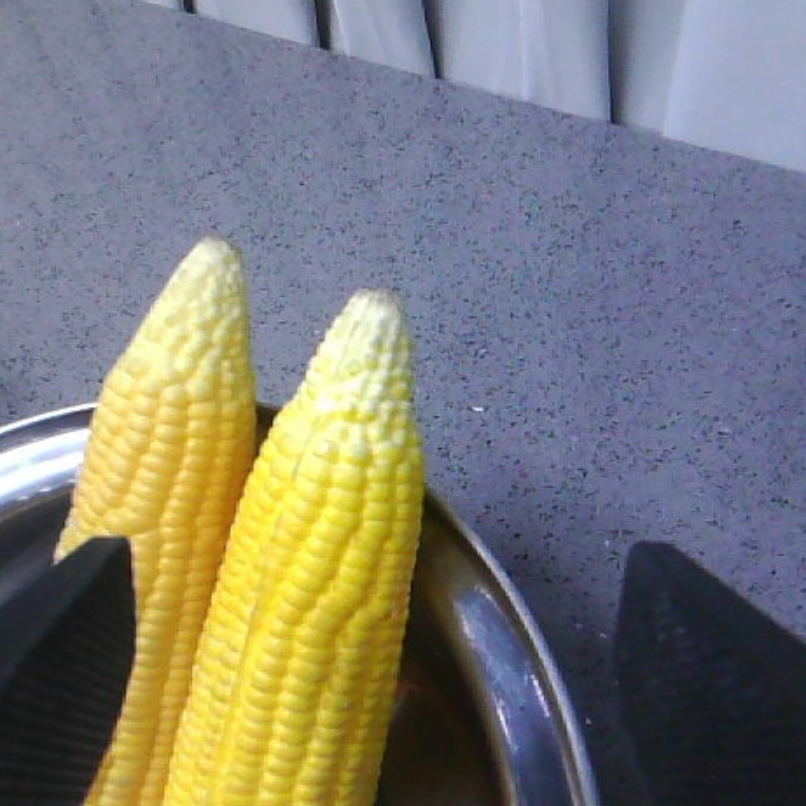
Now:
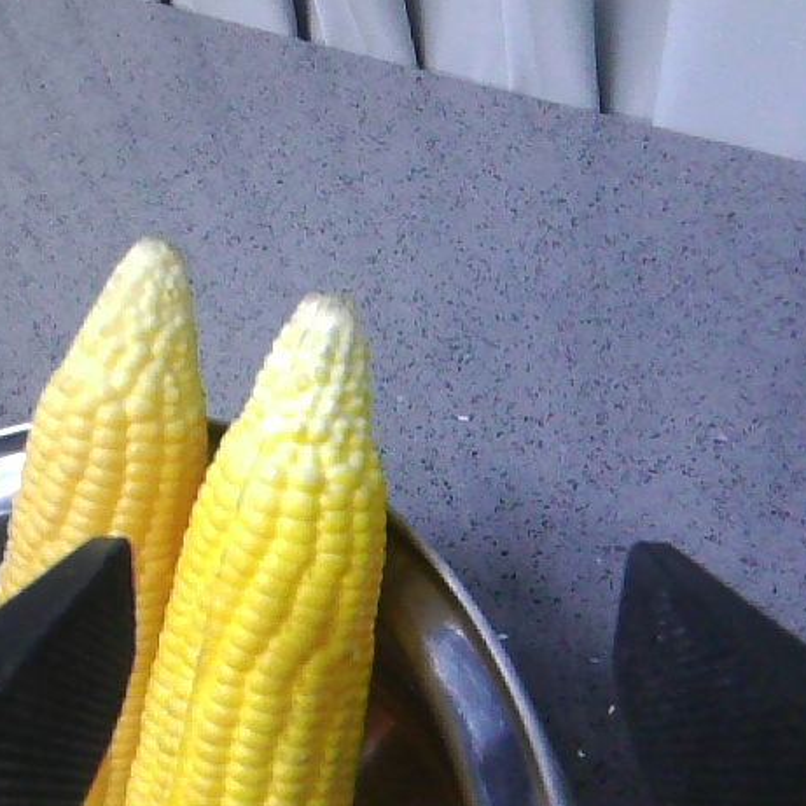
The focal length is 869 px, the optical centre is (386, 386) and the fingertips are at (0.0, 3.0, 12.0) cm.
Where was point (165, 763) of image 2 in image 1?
[217, 709]
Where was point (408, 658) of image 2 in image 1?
[437, 619]
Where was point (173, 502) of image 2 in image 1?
[227, 475]
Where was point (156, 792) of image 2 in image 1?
[208, 737]
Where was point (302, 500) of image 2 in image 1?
[351, 472]
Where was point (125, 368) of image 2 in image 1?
[187, 353]
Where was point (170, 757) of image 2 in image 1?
[222, 704]
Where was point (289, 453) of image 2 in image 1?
[340, 430]
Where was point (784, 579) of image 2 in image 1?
[782, 562]
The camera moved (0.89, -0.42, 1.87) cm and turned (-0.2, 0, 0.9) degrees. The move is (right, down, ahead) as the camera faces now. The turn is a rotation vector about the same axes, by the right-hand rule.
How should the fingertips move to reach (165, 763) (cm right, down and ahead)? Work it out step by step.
In image 1: (217, 709)
Lens distortion: small
With the camera's turn undone = (217, 709) rotated by (0.2, 0, -0.9) degrees = (222, 708)
Shift in x = 222 - 165 = 57 px
Pixels from centre = 222 - 386 = -164 px
Depth = (focal length * move right - pixels from centre * move ahead) / shift = (869 * 0.89 - (-164) * 1.87) / 57 = (773.41 - (-306.68)) / 57 = 1080.09 / 57 = 18.9 cm
Right of the camera = (x - centre x) * depth / focal length = (165 - 386) * 18.9 / 869 = -4.8 cm
Down from the camera = (y - centre y) * depth / focal length = (763 - 386) * 18.9 / 869 = 8.2 cm
From the fingertips = (right, down, depth) - fingertips = (-4.8, 8.2, 18.9) - (0.0, 3.0, 12.0) = (-4.8, 5.2, 6.9) cm
Between the fingers? no
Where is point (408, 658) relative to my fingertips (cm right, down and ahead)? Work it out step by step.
In image 1: (437, 619)
Lens distortion: small
With the camera's turn undone = (437, 619) rotated by (0.2, 0, -0.9) degrees = (441, 615)
Shift in y = 615 - 658 = -43 px
Pixels from centre = 615 - 386 = 229 px
Depth = (focal length * move down - pixels from centre * move ahead) / shift = (869 * (-0.42) - 229 * 1.87) / (-43) = (-364.98 - 428.23) / (-43) = -793.21 / (-43) = 18.4 cm
Right of the camera = (x - centre x) * depth / focal length = (408 - 386) * 18.4 / 869 = 0.5 cm
Down from the camera = (y - centre y) * depth / focal length = (658 - 386) * 18.4 / 869 = 5.8 cm
From the fingertips = (right, down, depth) - fingertips = (0.5, 5.8, 18.4) - (0.0, 3.0, 12.0) = (0.5, 2.8, 6.4) cm
Between the fingers? no
